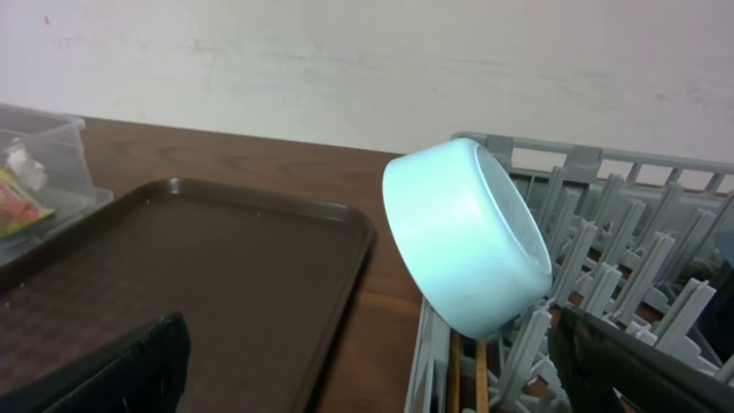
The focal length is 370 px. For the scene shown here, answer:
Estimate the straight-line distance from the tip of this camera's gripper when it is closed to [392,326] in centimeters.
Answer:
22.4

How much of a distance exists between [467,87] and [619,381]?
20.91 inches

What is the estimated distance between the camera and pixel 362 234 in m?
0.409

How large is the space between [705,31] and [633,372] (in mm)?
605

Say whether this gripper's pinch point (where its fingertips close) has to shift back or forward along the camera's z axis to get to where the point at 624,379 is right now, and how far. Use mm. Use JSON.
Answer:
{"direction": "back", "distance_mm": 28}

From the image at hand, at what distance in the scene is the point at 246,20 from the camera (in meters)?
0.556

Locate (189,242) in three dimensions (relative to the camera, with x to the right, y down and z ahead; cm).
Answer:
(-18.2, 4.0, 38.9)

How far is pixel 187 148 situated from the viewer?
59.4 centimetres

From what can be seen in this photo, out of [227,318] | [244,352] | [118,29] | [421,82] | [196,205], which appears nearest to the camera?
[244,352]

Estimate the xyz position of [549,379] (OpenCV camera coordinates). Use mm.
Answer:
(129, 121, 255)

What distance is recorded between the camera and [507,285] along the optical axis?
0.164 m

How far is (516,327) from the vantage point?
0.281 m

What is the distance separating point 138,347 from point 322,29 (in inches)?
21.52

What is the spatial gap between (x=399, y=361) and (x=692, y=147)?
21.38 inches

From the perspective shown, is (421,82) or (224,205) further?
(421,82)

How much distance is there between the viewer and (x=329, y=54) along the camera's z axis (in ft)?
1.830

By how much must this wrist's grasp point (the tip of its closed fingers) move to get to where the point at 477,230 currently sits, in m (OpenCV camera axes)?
(0.049, -0.024, 0.066)

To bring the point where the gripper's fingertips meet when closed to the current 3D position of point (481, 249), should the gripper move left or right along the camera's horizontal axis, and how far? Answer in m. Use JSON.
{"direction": "right", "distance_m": 0.051}

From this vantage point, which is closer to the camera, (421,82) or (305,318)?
(305,318)

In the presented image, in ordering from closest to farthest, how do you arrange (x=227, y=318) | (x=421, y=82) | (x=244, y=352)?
(x=244, y=352)
(x=227, y=318)
(x=421, y=82)

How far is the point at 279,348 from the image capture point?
0.284 m

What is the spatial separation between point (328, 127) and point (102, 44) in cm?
40.6

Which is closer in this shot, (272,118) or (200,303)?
(200,303)

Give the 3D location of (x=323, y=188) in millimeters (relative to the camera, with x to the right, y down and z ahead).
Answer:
(-53, -22, 504)

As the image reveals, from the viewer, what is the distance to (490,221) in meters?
0.160

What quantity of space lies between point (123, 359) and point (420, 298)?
0.287m

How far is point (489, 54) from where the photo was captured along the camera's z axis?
521 millimetres
